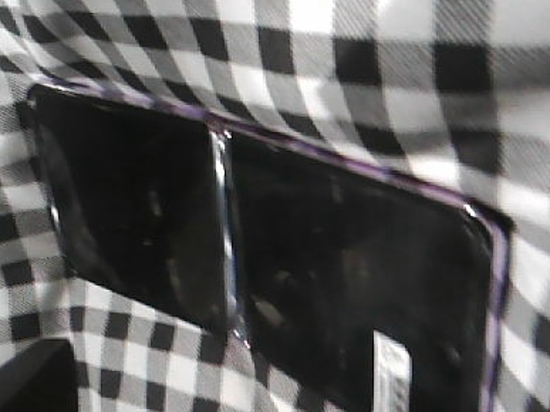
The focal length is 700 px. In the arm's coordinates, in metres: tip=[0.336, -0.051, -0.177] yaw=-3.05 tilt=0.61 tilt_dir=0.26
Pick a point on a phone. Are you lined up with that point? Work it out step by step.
Phone: pixel (276, 269)
Where the gripper would land if it went straight down: (432, 277)
Error right in the picture ≈ -0.046 m
Error up in the picture ≈ -0.017 m
Picture right, in the arm's axes = (cos(yaw), sin(yaw)) = (cos(-3.05), sin(-3.05)) = (-0.996, -0.091)
Picture up, in the arm's axes = (-sin(yaw), cos(yaw)) = (0.091, -0.996)
Move = error right * picture right + error up * picture up = -0.046 * (-0.996, -0.091) + (-0.017) * (0.091, -0.996) = (0.044, 0.021) m
Goal = tip + move = (0.336, -0.051) + (0.044, 0.021) = (0.380, -0.030) m
Distance to move = sqrt(0.044^2 + 0.021^2) = 0.049 m
Lined up (within 0.02 m)? 0.049 >= 0.02, so no
